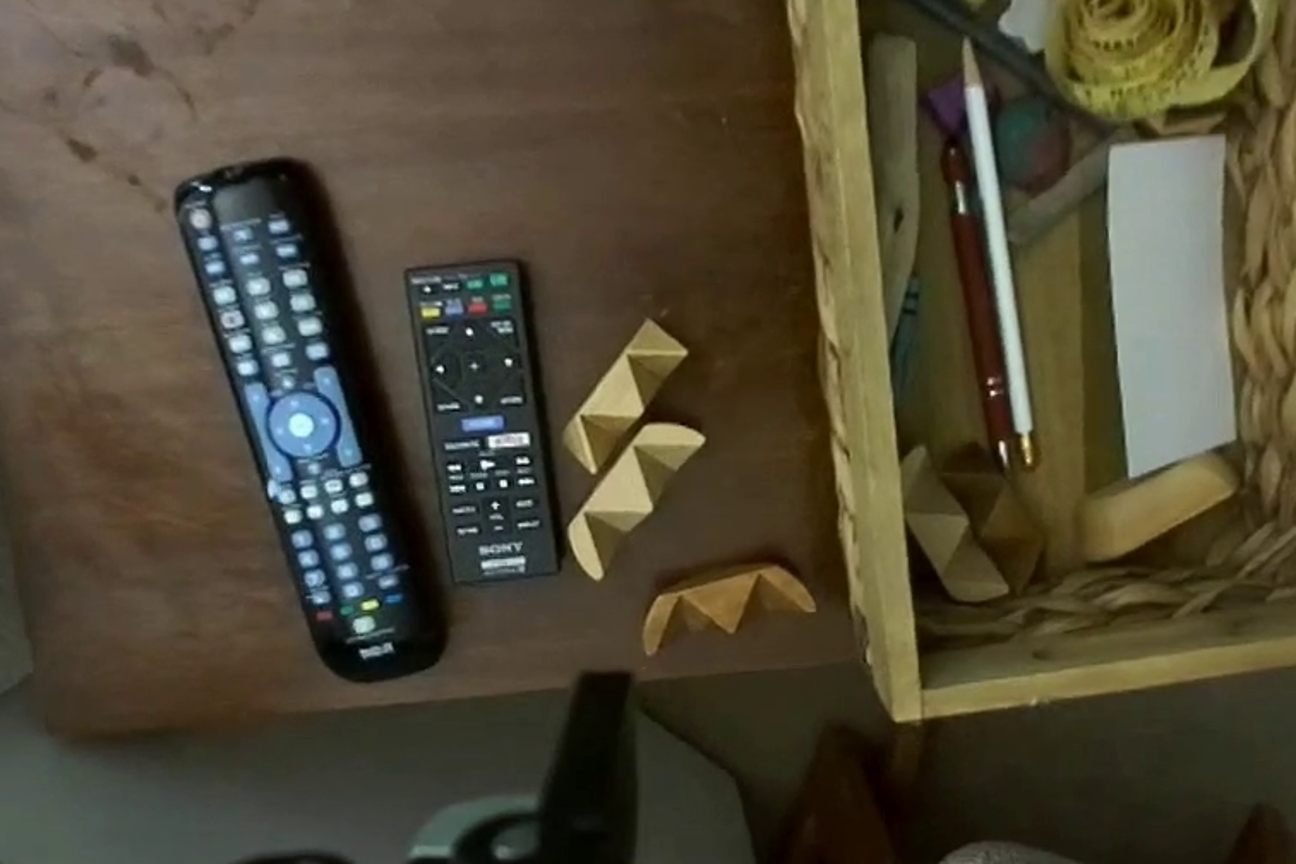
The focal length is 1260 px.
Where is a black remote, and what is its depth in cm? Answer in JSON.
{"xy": [249, 215], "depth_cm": 48.1}
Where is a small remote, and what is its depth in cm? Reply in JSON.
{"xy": [463, 297], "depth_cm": 49.9}
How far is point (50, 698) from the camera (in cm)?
54.8
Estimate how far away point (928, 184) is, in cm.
50.6
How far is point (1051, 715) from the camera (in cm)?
116.0
